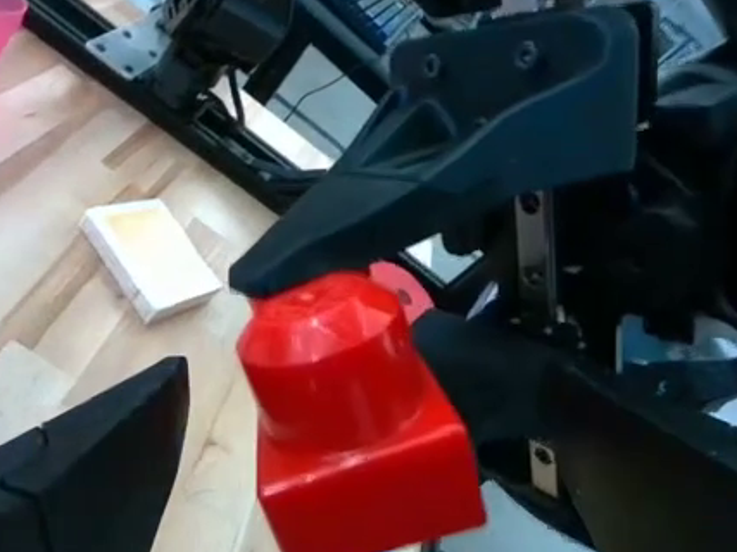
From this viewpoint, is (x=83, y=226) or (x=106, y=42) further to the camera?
(x=106, y=42)

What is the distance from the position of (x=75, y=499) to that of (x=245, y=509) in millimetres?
307

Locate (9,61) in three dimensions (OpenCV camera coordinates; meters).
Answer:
(-0.300, -0.180, 0.439)

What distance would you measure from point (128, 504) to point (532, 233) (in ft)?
0.361

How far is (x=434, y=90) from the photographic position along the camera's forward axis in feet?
0.432

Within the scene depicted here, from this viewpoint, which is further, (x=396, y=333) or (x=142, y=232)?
(x=142, y=232)

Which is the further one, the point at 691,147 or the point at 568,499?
the point at 568,499

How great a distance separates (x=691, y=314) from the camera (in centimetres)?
14.3

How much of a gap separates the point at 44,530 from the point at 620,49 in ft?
0.372

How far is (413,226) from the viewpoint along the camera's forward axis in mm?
102

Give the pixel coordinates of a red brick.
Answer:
[356, 416]

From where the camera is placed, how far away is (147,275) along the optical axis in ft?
1.241

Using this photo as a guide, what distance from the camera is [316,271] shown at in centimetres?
9.5

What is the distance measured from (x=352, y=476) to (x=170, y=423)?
3.5 centimetres

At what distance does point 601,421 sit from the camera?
0.089 meters

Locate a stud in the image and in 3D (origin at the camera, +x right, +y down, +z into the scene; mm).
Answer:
[321, 316], at (-7, 6, 78)

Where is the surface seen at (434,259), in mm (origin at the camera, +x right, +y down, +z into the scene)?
(80, -21, 714)

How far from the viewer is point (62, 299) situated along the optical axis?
343 mm

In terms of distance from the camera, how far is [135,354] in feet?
1.166
